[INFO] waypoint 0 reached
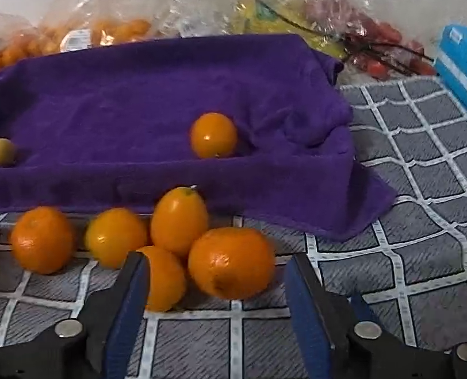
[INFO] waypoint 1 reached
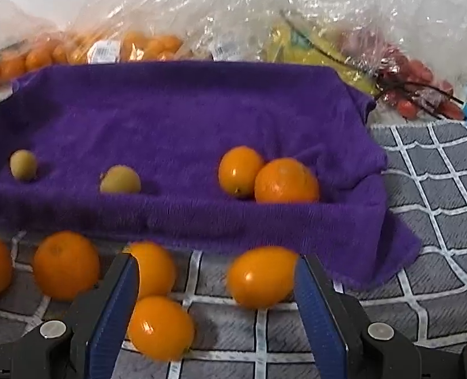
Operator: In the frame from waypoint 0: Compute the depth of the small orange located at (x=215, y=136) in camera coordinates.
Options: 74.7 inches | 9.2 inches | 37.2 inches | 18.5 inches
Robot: 9.2 inches
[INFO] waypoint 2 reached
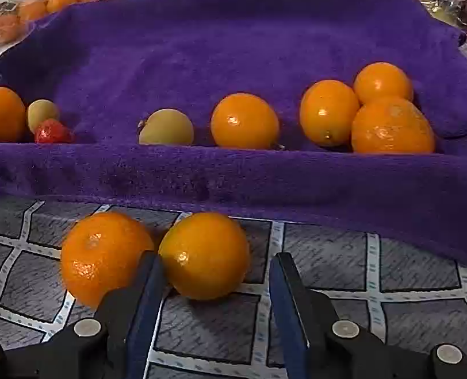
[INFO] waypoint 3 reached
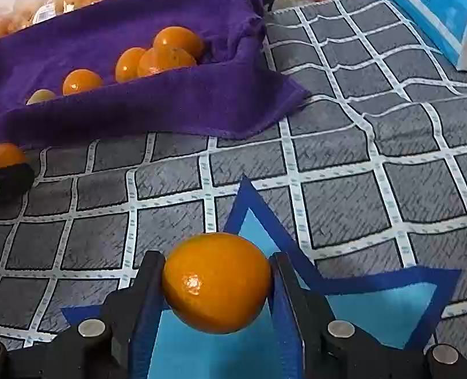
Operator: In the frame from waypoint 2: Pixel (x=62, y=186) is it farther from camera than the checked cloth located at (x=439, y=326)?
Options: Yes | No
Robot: Yes
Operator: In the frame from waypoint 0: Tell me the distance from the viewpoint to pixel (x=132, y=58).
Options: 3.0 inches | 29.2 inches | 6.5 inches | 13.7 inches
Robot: 13.7 inches
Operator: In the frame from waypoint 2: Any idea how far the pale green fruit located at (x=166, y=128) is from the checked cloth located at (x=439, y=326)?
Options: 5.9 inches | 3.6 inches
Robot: 5.9 inches
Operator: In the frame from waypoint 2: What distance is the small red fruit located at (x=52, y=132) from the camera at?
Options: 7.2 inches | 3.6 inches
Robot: 7.2 inches
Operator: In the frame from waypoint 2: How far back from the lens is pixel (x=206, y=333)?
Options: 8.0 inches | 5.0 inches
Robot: 5.0 inches
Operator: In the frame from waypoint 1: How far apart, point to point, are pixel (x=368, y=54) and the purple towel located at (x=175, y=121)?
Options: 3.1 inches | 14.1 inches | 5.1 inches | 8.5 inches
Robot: 8.5 inches
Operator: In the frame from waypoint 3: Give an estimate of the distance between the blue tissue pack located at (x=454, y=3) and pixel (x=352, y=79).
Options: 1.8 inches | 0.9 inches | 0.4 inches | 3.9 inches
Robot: 3.9 inches
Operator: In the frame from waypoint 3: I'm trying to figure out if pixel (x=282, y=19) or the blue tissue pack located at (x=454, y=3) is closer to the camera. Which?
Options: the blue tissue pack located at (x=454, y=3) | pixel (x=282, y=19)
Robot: the blue tissue pack located at (x=454, y=3)
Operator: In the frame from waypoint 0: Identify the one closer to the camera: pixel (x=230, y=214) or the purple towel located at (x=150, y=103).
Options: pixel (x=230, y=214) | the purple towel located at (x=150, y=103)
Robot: pixel (x=230, y=214)
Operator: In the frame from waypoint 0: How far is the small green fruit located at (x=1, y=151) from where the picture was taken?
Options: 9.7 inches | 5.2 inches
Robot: 9.7 inches
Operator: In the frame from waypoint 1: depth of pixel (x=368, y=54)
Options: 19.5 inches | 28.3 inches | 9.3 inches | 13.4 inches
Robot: 13.4 inches
